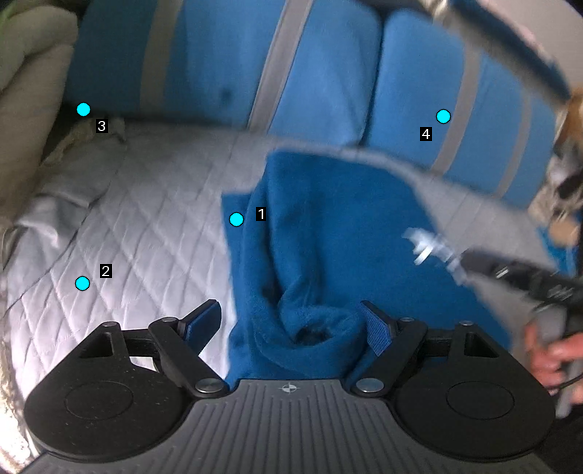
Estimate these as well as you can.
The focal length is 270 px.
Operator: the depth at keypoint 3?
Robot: 331 mm.
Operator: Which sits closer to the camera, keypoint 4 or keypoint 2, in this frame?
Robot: Keypoint 2.
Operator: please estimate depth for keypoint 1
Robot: 284 mm.
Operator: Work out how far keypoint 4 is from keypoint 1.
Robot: 453 mm.
